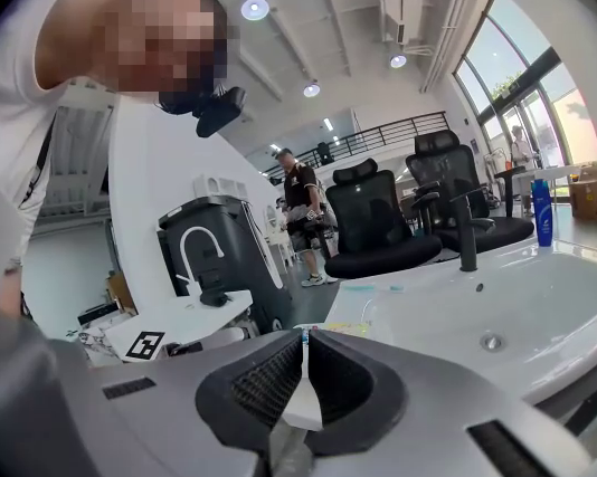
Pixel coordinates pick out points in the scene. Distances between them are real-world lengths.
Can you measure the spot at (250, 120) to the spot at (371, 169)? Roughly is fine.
675 cm
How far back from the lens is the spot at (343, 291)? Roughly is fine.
45 cm
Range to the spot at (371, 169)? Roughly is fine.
117 cm
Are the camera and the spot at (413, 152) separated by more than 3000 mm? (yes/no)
yes
